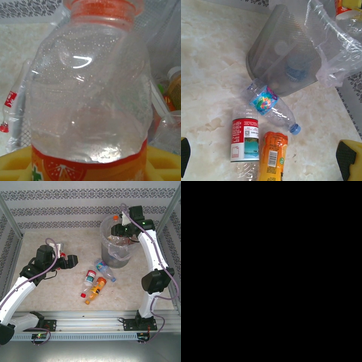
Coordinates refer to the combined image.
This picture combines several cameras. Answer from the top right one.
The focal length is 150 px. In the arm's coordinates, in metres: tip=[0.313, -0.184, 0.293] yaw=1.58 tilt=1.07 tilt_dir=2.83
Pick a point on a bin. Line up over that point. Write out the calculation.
Bin: pixel (283, 56)
Where the gripper would land: (193, 166)
Error right in the picture ≈ 0.124 m
Error up in the picture ≈ 0.233 m
Picture right, in the arm's axes = (cos(yaw), sin(yaw)) = (cos(1.58), sin(1.58)) = (-0.009, 1.000)
Picture up, in the arm's axes = (-sin(yaw), cos(yaw)) = (-1.000, -0.009)
Move = error right × picture right + error up × picture up = 0.124 × (-0.009, 1.000) + 0.233 × (-1.000, -0.009) = (-0.234, 0.122) m
New position = tip + move = (0.313, -0.184) + (-0.234, 0.122) = (0.079, -0.062) m
Length of the move = √((-0.234)² + 0.122²) = 0.264 m
Already lined up (within 0.02 m)? 0.264 ≥ 0.02, so no
